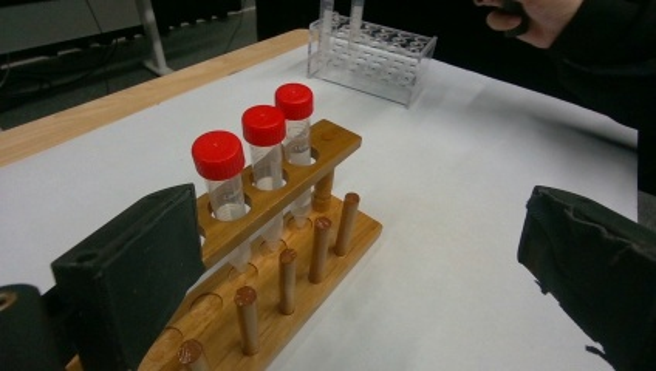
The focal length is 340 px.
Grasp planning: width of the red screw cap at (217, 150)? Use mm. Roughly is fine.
About 20 mm across.
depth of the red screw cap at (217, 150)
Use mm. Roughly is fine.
139 mm or so.
